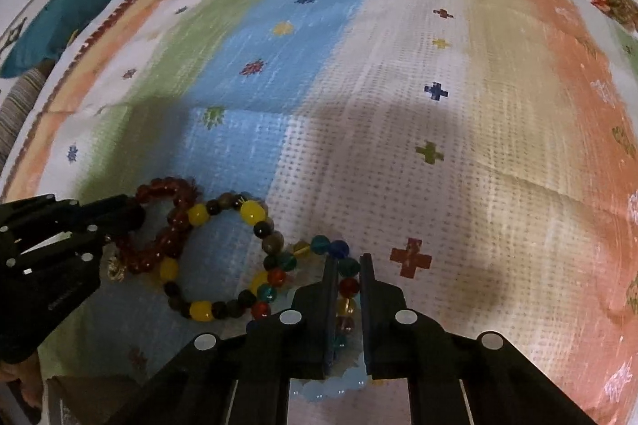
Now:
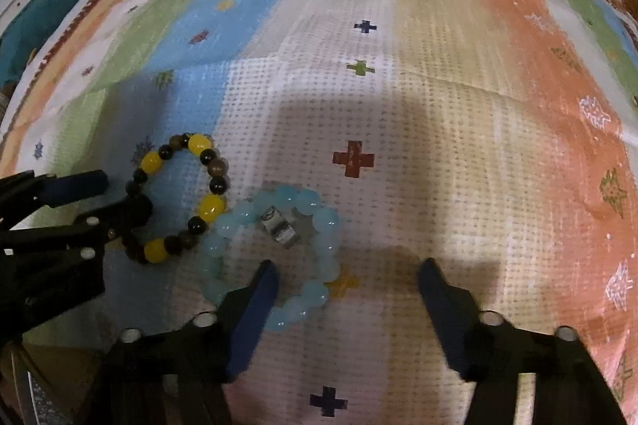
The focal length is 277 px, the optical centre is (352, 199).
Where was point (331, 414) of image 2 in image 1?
out of view
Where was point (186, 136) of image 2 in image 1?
[238, 200]
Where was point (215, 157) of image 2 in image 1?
[270, 232]
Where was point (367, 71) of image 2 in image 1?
[436, 158]
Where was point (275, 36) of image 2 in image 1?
[339, 87]
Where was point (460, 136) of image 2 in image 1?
[514, 244]
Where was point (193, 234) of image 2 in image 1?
[242, 306]
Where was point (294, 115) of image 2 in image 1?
[355, 199]
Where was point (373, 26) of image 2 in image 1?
[444, 92]
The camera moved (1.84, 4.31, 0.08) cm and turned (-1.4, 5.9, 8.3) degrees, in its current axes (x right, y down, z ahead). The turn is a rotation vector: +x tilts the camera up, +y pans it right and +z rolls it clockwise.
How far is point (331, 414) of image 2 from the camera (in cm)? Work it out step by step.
Same point in image 1: out of view, so can't triangulate
Depth ≈ 9.4 cm
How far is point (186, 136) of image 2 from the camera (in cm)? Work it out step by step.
Same point in image 1: (238, 200)
Lens distortion: too large to triangulate
Depth ≈ 13.7 cm
